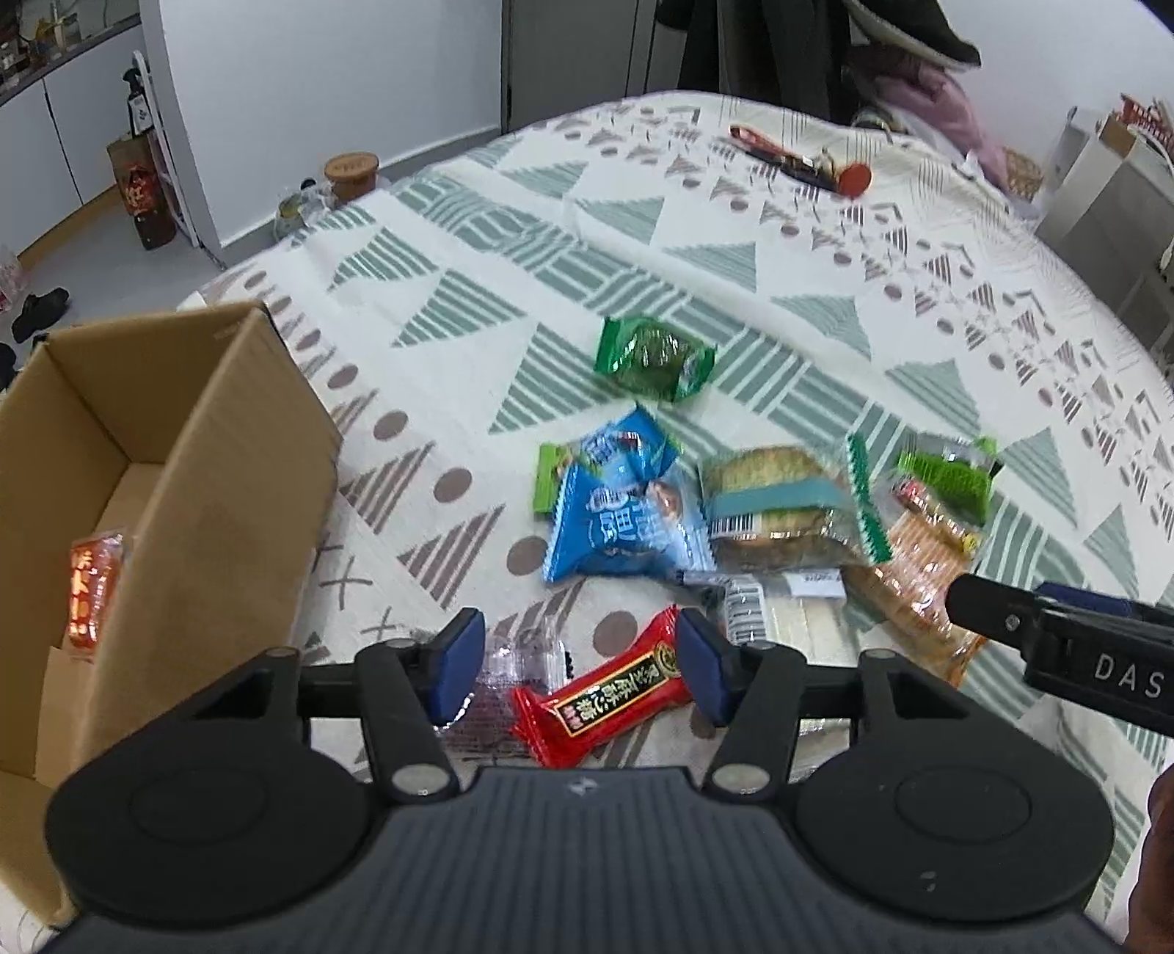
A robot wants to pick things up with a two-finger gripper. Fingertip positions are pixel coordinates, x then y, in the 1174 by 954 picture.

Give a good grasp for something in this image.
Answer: [[575, 346], [726, 390]]

